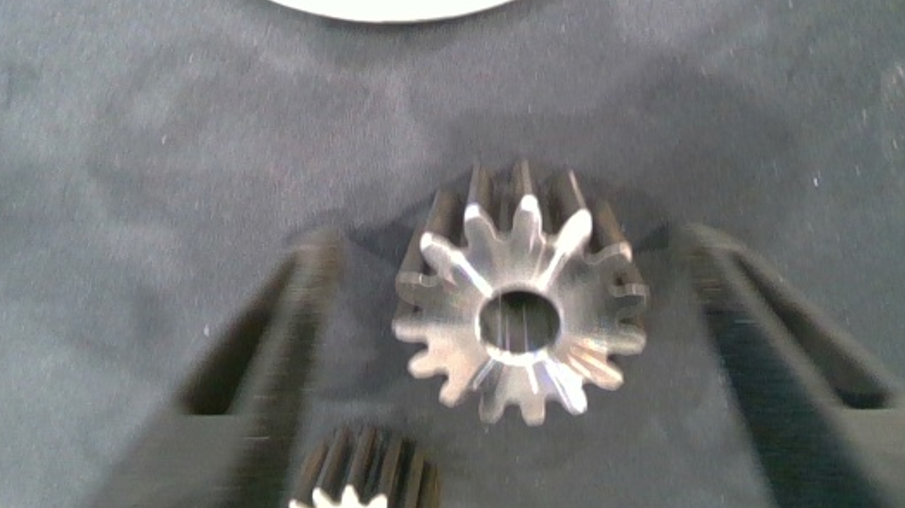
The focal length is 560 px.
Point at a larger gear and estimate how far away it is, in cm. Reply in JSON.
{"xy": [522, 291], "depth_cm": 11.0}
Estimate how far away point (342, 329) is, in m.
0.148
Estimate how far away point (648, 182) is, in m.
0.126
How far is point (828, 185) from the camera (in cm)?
12.3
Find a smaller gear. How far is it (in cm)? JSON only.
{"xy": [365, 500], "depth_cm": 14.3}
